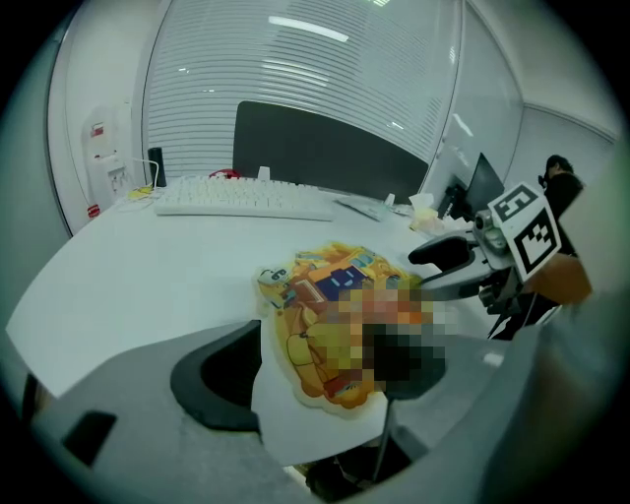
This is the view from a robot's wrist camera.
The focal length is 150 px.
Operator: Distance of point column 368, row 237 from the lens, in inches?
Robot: roughly 12.2in
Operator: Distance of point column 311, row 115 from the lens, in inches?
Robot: roughly 14.6in
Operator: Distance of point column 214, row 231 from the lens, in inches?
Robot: roughly 8.3in
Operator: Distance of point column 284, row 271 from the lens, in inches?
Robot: roughly 7.0in
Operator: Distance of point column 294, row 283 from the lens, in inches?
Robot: roughly 6.5in
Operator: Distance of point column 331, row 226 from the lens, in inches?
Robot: roughly 12.2in
